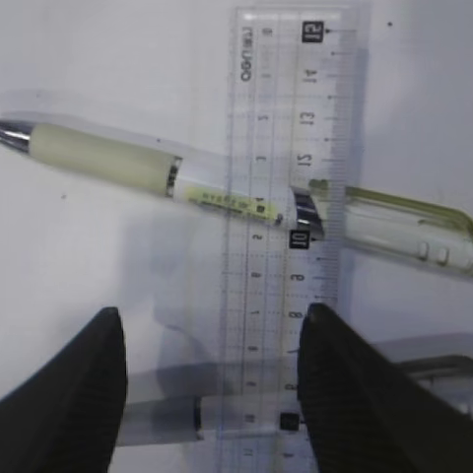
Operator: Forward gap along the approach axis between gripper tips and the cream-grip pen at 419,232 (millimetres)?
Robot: About 11 millimetres.
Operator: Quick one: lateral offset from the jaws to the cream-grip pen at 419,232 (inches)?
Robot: 2.1 inches right, roughly.
